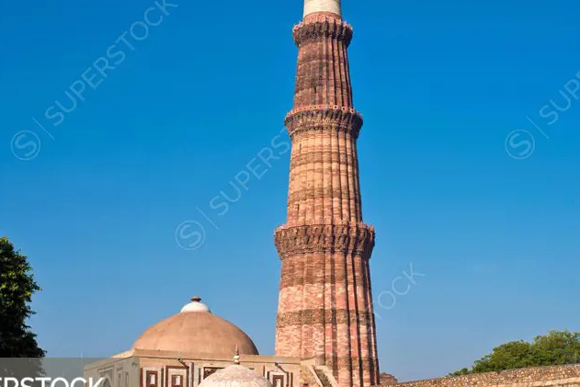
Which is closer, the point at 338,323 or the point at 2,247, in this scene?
the point at 2,247

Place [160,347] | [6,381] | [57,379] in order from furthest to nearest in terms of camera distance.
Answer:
[160,347], [57,379], [6,381]

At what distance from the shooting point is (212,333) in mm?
55937

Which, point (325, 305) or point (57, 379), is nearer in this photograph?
point (57, 379)

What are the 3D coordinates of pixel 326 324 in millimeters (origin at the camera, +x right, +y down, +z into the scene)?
(2265, 8069, 59307)

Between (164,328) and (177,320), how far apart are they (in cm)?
105

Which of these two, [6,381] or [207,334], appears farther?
[207,334]

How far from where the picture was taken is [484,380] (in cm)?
4186

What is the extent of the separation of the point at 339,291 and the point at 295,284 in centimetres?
294

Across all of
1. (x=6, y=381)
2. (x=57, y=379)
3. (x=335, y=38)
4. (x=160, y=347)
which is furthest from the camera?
(x=335, y=38)

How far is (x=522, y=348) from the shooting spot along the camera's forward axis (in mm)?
77102

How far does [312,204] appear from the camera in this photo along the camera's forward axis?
61.9 metres

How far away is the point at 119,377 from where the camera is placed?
176 ft

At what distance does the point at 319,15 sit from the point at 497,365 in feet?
105

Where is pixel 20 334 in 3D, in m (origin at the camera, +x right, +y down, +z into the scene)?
(-10.19, 5.33, 37.24)

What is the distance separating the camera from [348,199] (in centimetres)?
6211

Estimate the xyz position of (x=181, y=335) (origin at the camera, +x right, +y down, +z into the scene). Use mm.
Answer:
(-6150, 8048, 55371)

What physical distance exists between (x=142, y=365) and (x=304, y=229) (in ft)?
47.9

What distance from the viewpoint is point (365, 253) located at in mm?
61565

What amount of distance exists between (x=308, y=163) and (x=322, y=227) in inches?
187

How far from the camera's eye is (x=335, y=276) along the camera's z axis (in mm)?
60206

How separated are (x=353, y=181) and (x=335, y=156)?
2041mm

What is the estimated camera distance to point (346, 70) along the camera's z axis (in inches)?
2561
